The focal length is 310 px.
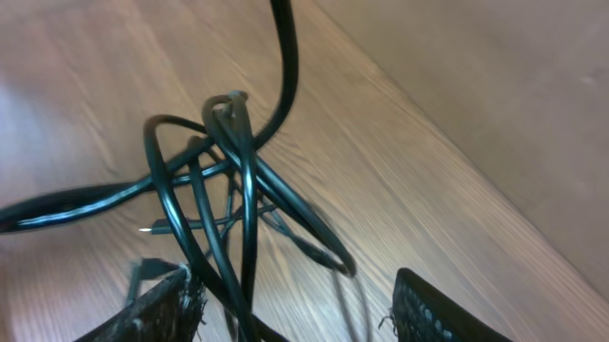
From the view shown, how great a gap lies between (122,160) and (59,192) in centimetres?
10.4

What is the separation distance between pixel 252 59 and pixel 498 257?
0.578 metres

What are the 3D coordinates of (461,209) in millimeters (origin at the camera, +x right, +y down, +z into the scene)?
(266, 67, 514)

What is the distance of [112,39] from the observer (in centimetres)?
65.5

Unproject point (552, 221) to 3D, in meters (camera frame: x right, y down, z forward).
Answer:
(0.392, 0.082, 0.479)

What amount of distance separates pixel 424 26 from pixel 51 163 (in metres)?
0.671

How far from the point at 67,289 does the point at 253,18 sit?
627mm

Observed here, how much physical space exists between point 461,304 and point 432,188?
0.184 meters

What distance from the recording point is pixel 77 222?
1.539 ft

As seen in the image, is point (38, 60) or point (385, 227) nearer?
point (385, 227)

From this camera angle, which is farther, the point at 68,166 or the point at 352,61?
the point at 352,61

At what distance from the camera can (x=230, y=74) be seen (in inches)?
24.56

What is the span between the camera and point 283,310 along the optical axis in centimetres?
42.7

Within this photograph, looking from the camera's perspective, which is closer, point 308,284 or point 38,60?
point 308,284

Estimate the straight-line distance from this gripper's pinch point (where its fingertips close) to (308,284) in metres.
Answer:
0.375

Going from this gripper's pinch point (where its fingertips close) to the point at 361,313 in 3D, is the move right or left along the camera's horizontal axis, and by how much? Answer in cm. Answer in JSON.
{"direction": "right", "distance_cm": 8.3}

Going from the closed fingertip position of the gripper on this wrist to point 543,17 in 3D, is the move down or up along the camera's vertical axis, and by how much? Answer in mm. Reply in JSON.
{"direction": "up", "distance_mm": 219}

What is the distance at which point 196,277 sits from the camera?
0.087 m

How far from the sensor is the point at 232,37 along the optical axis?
26.59 inches

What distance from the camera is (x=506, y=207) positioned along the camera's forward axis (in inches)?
20.52

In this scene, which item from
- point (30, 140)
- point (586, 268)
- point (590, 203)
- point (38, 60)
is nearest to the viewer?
point (590, 203)

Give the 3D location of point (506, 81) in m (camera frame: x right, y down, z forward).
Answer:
(0.297, -0.128, 0.443)

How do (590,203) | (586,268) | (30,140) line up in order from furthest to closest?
(30,140)
(586,268)
(590,203)

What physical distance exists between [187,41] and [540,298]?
31.05 inches

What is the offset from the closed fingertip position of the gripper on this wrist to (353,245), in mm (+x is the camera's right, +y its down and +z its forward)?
(80, 83, 381)

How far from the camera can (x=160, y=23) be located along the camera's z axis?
26.93 inches

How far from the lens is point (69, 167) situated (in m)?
0.511
